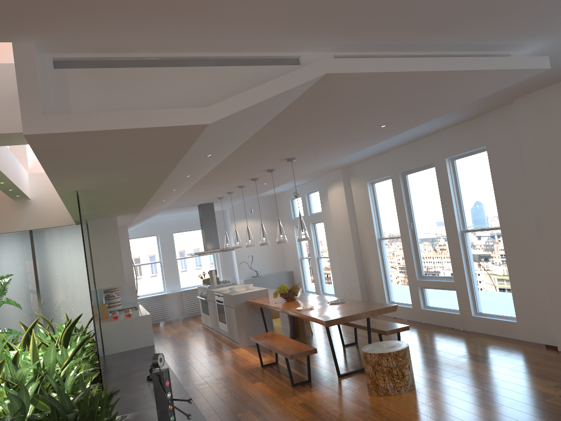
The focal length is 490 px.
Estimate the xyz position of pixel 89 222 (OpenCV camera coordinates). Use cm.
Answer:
(-268, 17, 681)

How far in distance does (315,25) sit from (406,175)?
17.2 feet

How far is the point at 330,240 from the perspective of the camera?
10085 millimetres

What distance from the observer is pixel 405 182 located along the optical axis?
24.7 ft

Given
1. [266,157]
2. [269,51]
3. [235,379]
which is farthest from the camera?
[235,379]

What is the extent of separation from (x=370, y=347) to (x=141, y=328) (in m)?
3.56

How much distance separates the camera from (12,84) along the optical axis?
3.26 meters

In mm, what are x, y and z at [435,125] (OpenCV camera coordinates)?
(1934, -1061, 6048)

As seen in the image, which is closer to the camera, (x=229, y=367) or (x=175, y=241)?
(x=229, y=367)

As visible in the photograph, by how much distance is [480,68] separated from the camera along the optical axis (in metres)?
3.24

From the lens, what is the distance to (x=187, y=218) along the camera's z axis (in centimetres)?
1239

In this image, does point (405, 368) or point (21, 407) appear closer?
point (21, 407)

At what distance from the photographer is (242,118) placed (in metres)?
2.96

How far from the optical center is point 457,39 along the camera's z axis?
312 cm

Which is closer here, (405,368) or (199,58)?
(199,58)

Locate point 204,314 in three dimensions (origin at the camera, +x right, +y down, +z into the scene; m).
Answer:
(-1.56, 2.14, 9.96)

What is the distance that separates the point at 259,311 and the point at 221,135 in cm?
500

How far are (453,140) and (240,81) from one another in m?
4.37

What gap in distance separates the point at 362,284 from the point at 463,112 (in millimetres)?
4248

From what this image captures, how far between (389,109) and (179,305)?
9.36 meters

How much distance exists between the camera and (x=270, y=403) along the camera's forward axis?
190 inches

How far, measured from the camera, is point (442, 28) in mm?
2901

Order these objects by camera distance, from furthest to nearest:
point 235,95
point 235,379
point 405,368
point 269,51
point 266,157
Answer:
point 235,379 > point 266,157 > point 405,368 > point 269,51 > point 235,95
